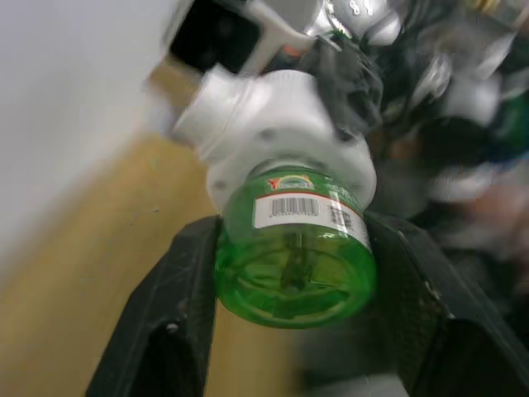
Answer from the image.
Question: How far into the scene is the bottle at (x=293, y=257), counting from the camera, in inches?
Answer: 3.1 inches.

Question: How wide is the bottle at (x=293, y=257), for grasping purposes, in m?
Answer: 0.039 meters.

